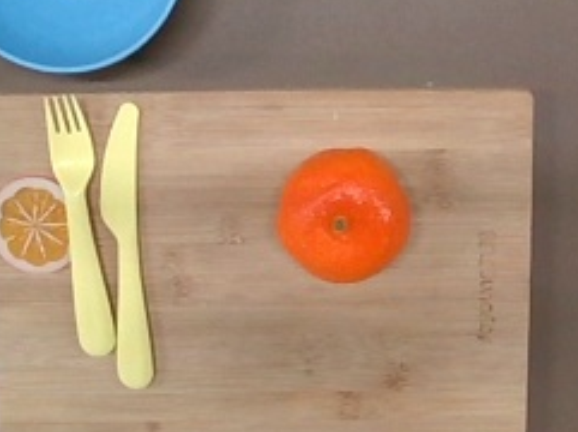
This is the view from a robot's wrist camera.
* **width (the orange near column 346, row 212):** 7.0 cm
